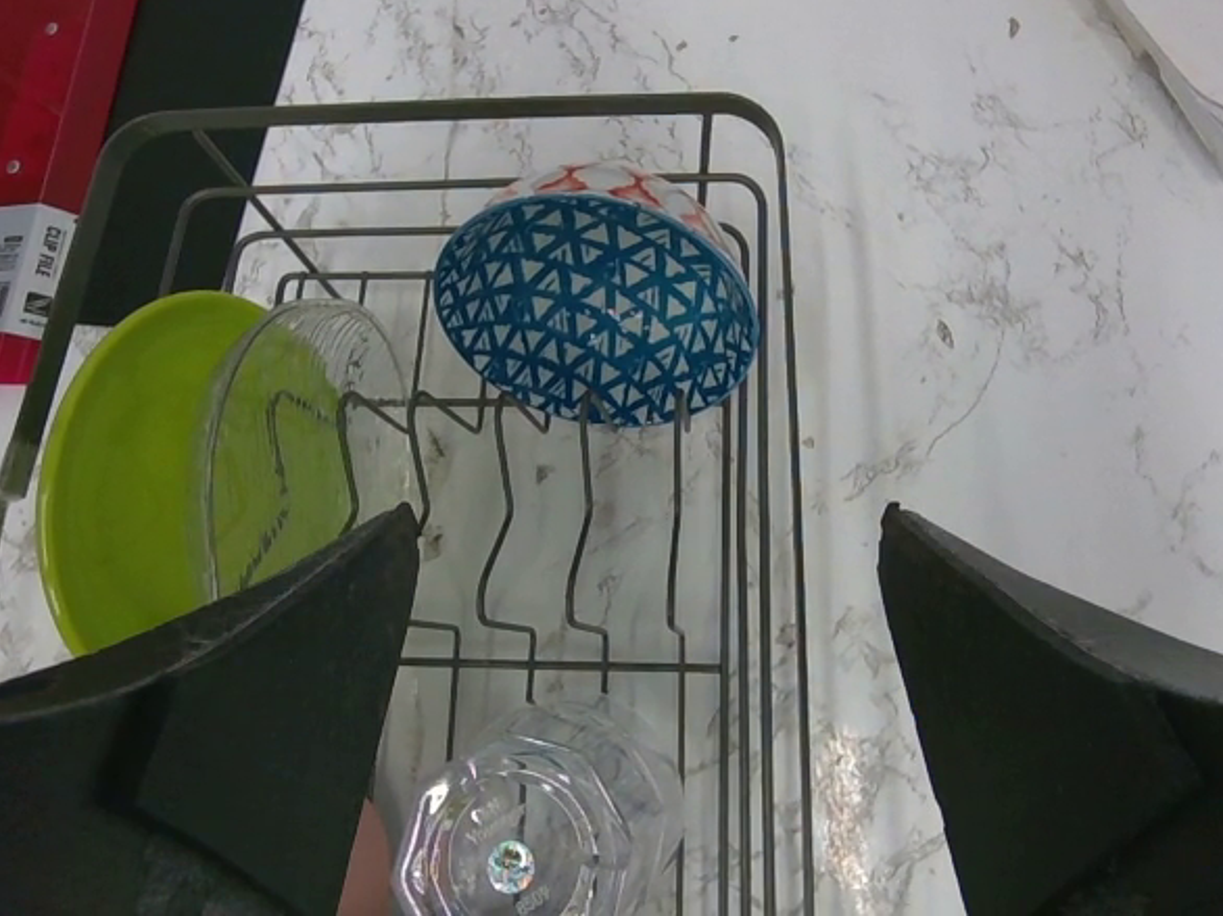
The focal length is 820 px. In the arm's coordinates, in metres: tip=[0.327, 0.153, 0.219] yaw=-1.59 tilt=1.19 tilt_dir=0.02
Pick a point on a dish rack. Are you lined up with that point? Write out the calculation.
Dish rack: at (560, 520)
Going straight down, the gripper lands at: (700, 621)
Offset right in the image ~ -0.060 m
Offset up in the image ~ 0.045 m
Image right, in the arm's axes = (cos(yaw), sin(yaw)) = (cos(-1.59), sin(-1.59)) = (-0.019, -1.000)
Image up, in the arm's axes = (-sin(yaw), cos(yaw)) = (1.000, -0.019)
Move = offset right * image right + offset up * image up = -0.060 * (-0.019, -1.000) + 0.045 * (1.000, -0.019) = (0.046, 0.059) m
New position = tip + move = (0.327, 0.153) + (0.046, 0.059) = (0.373, 0.212) m
Distance to move = sqrt(0.046**2 + 0.059**2) = 0.075 m
Lined up (within 0.02 m)? 0.075 >= 0.02, so no
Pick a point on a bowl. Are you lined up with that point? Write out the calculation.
Bowl: at (591, 291)
Going straight down, the gripper lands at: (700, 621)
Offset right in the image ~ -0.028 m
Offset up in the image ~ 0.099 m
Image right, in the arm's axes = (cos(yaw), sin(yaw)) = (cos(-1.59), sin(-1.59)) = (-0.019, -1.000)
Image up, in the arm's axes = (-sin(yaw), cos(yaw)) = (1.000, -0.019)
Move = offset right * image right + offset up * image up = -0.028 * (-0.019, -1.000) + 0.099 * (1.000, -0.019) = (0.100, 0.026) m
New position = tip + move = (0.327, 0.153) + (0.100, 0.026) = (0.427, 0.179) m
Distance to move = sqrt(0.100**2 + 0.026**2) = 0.103 m
Lined up (within 0.02 m)? 0.103 >= 0.02, so no
